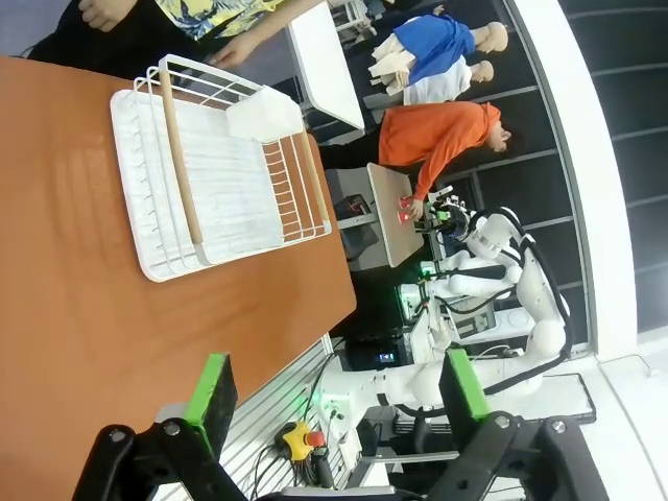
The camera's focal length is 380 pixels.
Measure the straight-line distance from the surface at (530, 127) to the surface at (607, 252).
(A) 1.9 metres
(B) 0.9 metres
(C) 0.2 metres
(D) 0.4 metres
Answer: (A) 1.9 metres
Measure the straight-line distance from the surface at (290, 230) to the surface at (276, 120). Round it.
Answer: 0.3 metres
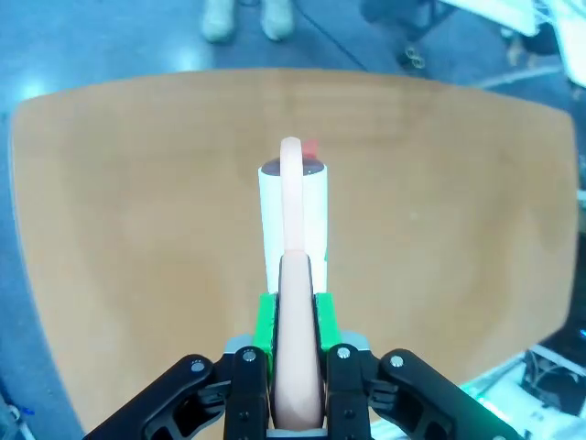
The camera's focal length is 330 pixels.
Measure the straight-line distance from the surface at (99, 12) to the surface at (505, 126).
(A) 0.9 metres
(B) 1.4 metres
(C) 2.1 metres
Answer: (B) 1.4 metres
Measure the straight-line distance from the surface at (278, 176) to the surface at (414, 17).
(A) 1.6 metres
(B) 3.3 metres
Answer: (A) 1.6 metres
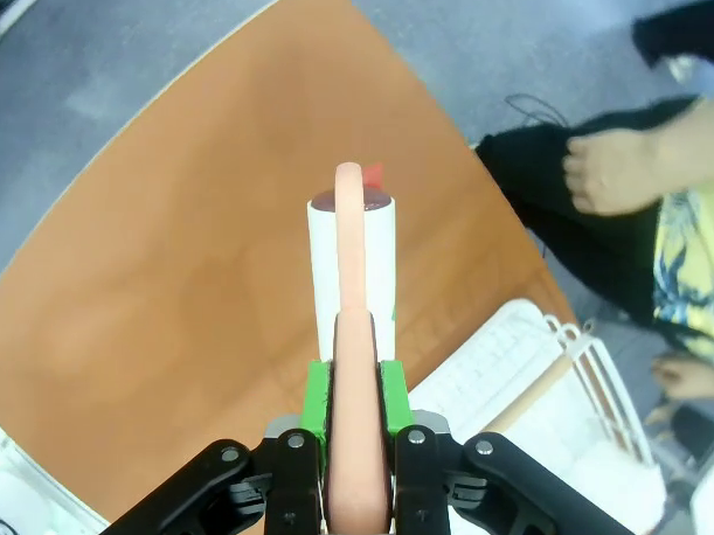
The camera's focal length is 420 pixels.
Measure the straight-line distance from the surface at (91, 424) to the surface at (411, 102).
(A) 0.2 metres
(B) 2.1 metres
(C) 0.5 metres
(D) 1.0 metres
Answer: (C) 0.5 metres
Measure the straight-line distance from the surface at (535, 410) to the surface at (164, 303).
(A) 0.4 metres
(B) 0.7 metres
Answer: (A) 0.4 metres
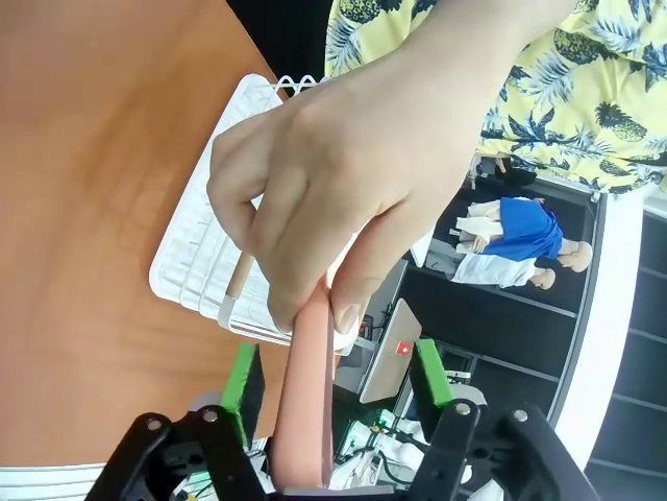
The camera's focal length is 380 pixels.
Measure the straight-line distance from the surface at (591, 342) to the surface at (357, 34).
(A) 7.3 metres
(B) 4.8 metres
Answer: (B) 4.8 metres
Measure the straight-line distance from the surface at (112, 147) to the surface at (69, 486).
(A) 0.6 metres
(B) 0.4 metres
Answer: (B) 0.4 metres
